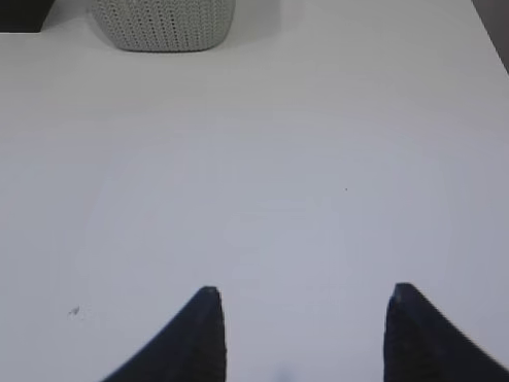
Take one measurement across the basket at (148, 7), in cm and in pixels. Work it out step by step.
Physical span ≈ 13.6 cm
Edges: (91, 9), (233, 9)
Span in the image = 233 − 91 = 142 px
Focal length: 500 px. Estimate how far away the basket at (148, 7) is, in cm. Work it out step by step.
Depth = focal length × physical span ÷ span in the image = 500 × 13.6 ÷ 142 = 47.9 cm
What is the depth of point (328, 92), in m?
0.50
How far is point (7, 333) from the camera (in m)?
0.34
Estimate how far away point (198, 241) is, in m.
0.39
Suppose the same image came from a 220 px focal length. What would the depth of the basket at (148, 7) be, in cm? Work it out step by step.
Depth = focal length × physical span ÷ span in the image = 220 × 13.6 ÷ 142 = 21.1 cm
